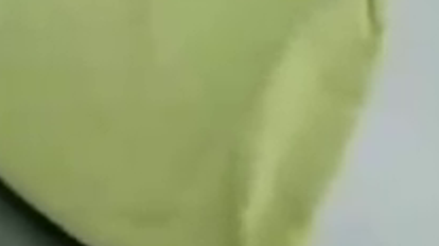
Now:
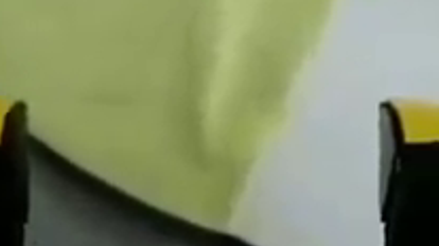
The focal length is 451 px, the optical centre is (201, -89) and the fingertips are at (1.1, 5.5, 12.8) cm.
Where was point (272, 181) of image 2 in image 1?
out of view
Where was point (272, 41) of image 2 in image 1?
[301, 168]
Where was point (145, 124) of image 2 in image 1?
[188, 234]
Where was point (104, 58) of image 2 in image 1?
[150, 179]
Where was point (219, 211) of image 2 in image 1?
out of view
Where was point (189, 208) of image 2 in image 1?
out of view
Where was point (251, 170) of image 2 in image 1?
out of view
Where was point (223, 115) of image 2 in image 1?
[259, 227]
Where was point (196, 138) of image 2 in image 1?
[234, 245]
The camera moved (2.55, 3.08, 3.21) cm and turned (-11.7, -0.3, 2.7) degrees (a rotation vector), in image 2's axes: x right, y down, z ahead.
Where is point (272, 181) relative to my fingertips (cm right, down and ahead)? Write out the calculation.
In image 1: out of view, so can't triangulate
Depth by eye ≈ 15.3 cm
Right of the camera ≈ 2.8 cm
Down from the camera ≈ 10.7 cm
Offset = (right, down, depth) − fingertips = (2.8, 10.7, 15.3) − (1.1, 5.5, 12.8) = (1.7, 5.2, 2.5) cm
Would closing now pinch that exact spot? no
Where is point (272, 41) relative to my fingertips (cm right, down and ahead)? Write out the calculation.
In image 1: (301, 168)
Lens distortion: too large to triangulate
Depth by eye ≈ 18.9 cm
Right of the camera ≈ 3.1 cm
Down from the camera ≈ 5.7 cm
Offset = (right, down, depth) − fingertips = (3.1, 5.7, 18.9) − (1.1, 5.5, 12.8) = (2.0, 0.2, 6.1) cm
Would closing now pinch that exact spot? no
